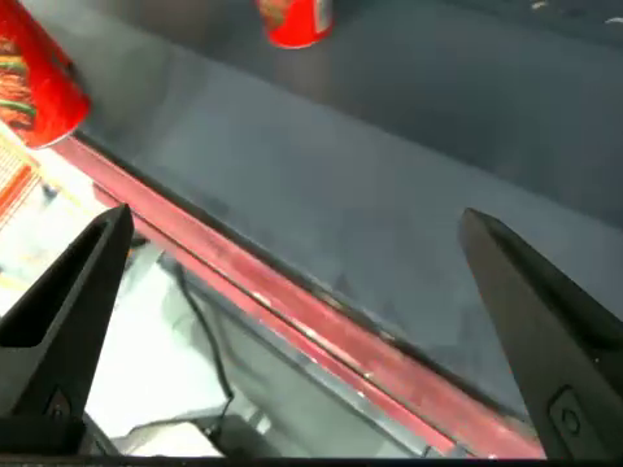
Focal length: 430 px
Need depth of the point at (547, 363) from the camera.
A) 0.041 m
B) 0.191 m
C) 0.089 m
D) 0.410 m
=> C
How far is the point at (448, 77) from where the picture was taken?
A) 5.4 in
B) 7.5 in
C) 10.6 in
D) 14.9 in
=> D
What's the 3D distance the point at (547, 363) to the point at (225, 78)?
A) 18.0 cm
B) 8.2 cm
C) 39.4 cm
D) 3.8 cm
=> C
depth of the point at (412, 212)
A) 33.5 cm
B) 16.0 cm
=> A
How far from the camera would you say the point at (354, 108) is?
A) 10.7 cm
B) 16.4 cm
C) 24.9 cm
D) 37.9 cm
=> D
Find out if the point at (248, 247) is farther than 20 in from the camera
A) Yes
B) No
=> B
